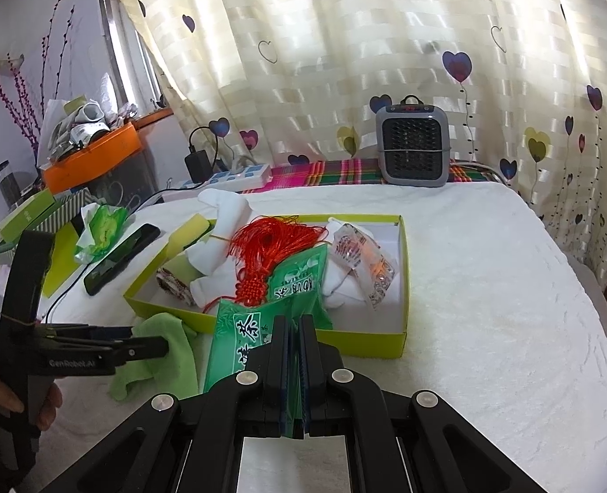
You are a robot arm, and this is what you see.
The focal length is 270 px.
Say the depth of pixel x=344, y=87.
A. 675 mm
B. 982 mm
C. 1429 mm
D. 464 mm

D. 464 mm

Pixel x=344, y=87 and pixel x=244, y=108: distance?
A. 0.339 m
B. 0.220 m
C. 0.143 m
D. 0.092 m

B. 0.220 m

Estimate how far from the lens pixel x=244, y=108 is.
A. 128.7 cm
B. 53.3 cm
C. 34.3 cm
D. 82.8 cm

B. 53.3 cm

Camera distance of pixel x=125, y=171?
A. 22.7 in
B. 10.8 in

A. 22.7 in

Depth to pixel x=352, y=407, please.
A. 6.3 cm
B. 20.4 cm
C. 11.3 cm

A. 6.3 cm

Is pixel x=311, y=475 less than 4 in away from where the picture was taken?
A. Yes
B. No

B. No

